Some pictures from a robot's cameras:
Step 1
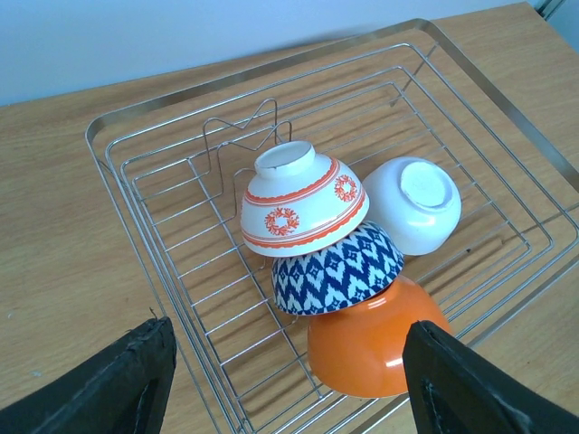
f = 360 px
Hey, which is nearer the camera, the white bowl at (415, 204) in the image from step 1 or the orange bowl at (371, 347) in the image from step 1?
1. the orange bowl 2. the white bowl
1
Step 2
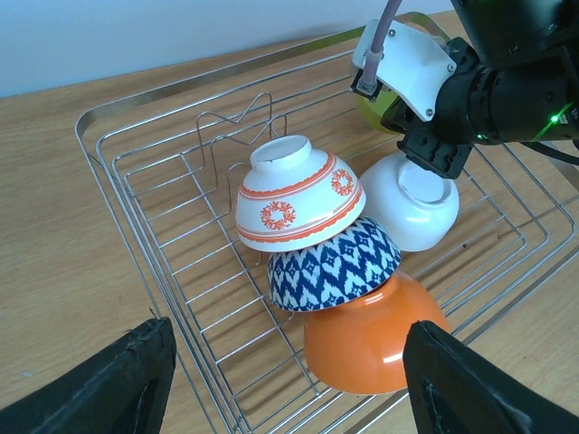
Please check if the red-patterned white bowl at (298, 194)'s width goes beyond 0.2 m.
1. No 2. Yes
1
